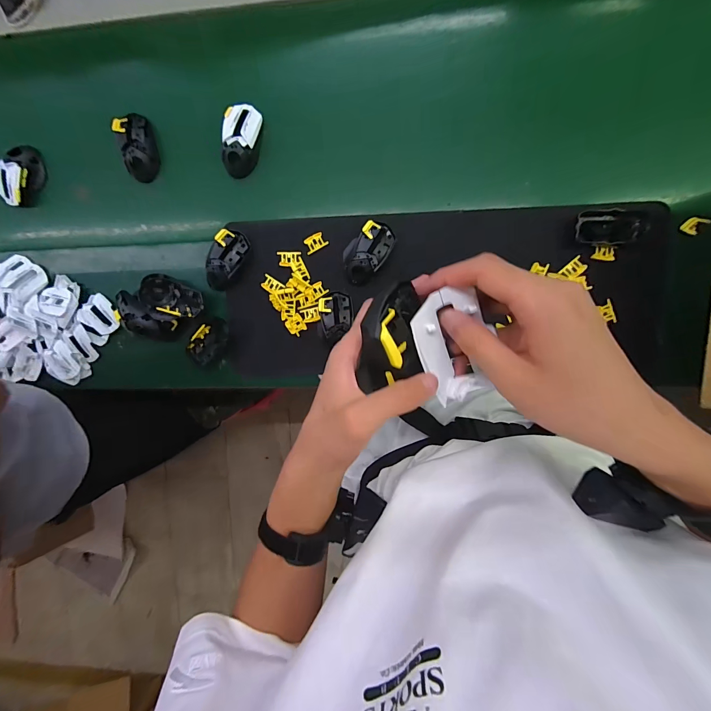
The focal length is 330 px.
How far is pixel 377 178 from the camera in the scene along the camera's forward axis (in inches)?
27.21

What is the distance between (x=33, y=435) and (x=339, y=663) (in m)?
0.731

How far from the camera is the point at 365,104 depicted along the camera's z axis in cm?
66.1

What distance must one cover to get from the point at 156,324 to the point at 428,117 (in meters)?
0.662

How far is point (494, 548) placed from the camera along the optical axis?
224 millimetres

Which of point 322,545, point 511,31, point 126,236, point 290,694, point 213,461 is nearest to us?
point 290,694

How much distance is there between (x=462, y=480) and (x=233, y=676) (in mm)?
226

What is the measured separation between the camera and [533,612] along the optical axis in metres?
0.184

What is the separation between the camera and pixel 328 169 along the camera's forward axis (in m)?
0.705

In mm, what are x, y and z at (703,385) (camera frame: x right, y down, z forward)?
(526, 45, 521)

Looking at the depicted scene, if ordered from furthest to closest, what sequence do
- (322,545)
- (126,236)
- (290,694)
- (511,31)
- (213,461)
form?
(213,461) > (126,236) > (511,31) > (322,545) > (290,694)

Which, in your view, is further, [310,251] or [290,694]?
[310,251]

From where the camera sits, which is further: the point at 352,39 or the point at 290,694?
the point at 352,39

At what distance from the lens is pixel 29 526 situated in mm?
570

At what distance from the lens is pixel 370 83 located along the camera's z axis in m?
0.648

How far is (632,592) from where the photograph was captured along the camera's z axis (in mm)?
179

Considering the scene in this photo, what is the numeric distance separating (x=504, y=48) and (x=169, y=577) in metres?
2.387

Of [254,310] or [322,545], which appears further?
[254,310]

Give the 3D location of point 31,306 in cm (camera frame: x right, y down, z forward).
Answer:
(-68.8, -10.6, 69.1)

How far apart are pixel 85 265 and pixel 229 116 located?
43.8 cm

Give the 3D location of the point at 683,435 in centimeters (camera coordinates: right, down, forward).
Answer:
(18.2, 4.4, 19.1)

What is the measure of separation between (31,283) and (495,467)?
3.082 feet

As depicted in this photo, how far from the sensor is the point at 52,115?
68.0 centimetres
